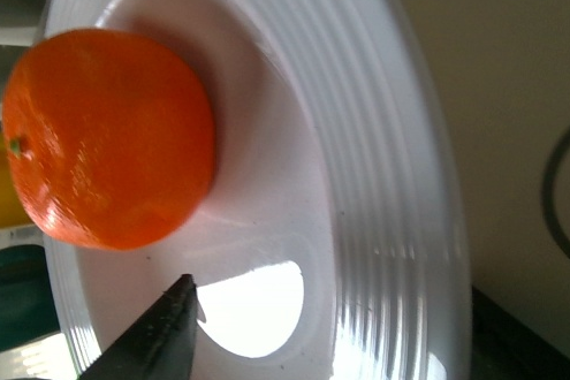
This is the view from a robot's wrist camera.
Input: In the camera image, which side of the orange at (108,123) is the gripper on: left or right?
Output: right
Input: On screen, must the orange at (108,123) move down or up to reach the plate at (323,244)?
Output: down
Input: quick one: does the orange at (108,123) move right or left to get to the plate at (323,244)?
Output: right
